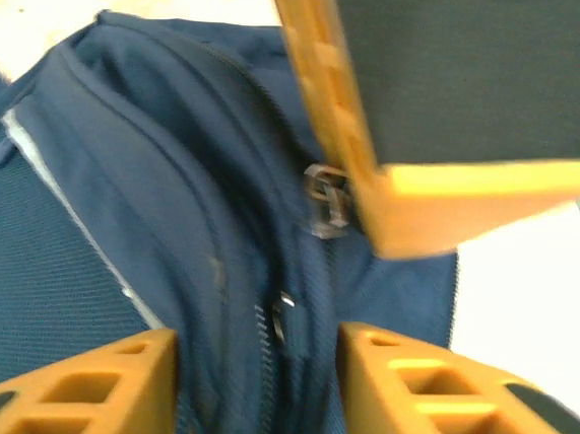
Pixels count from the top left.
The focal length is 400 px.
Prompt: Starting at the middle of the photo, does the path to the navy fabric located at (136, 156) head towards or away from the left border?
[A] away from
[B] towards
Response: B

Prompt: If the image were mirrored left to right before planning, on which side, right or left, would the navy fabric located at (136, 156) appear?
[A] right
[B] left
Response: A

